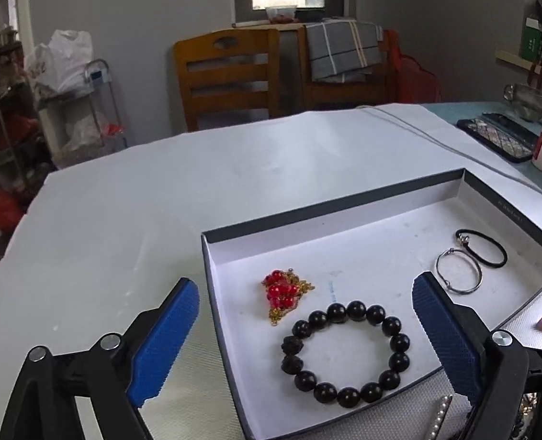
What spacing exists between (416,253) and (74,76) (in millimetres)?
1101

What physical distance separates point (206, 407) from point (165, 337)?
12.0 cm

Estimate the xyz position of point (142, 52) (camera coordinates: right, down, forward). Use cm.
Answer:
(-53.0, -64.2, 94.7)

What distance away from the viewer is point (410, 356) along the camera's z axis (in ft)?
0.575

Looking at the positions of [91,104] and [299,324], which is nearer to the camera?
[299,324]

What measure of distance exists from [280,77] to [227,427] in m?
1.158

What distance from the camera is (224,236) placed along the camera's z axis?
0.807 ft

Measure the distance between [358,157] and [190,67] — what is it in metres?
0.933

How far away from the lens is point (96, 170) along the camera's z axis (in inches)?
17.45

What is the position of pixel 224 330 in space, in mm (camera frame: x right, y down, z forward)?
(-36, 81, 205)

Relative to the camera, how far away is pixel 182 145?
47.5 cm

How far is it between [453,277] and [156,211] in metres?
0.327

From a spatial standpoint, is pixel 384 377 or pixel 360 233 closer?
pixel 384 377

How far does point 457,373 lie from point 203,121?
1224 millimetres

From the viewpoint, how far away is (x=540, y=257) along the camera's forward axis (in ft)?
0.635

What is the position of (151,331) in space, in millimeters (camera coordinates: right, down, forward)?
(-37, 34, 81)

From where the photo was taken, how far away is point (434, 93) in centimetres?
93.1

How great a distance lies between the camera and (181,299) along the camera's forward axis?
0.102 meters

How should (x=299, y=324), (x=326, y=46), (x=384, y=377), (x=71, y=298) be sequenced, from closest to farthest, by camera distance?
(x=384, y=377) < (x=299, y=324) < (x=71, y=298) < (x=326, y=46)

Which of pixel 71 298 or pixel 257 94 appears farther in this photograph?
pixel 257 94

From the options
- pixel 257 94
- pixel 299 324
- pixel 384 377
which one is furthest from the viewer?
pixel 257 94

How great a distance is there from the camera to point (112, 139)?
98.7cm

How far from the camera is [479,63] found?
2.525ft
